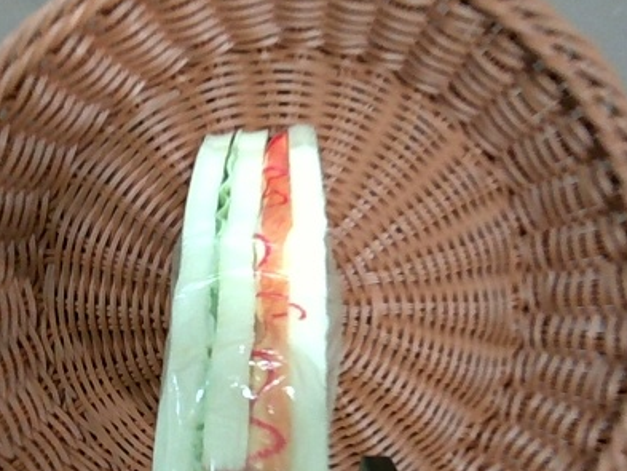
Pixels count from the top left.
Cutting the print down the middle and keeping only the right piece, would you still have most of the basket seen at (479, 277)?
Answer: yes
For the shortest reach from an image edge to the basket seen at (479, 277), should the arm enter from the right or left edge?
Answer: right
